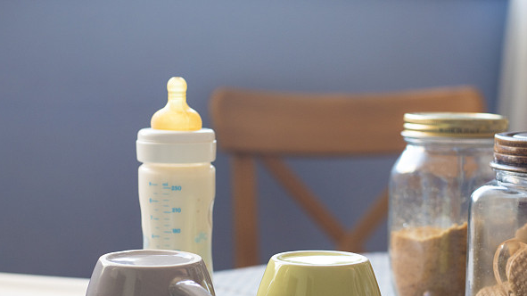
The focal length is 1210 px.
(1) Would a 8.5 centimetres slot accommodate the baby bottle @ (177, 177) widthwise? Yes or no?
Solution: Yes.
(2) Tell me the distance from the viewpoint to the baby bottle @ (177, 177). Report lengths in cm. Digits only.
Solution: 84.3
